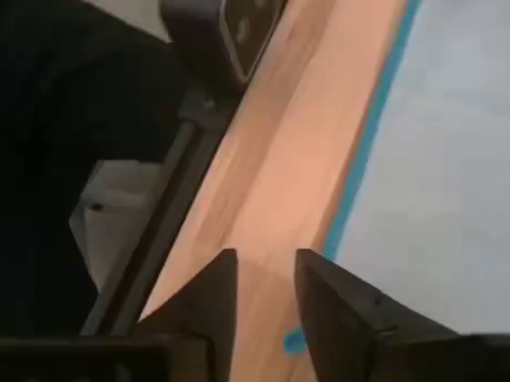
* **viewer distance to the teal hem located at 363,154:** 0.155 m.
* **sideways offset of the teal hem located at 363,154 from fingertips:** 0.046 m right.
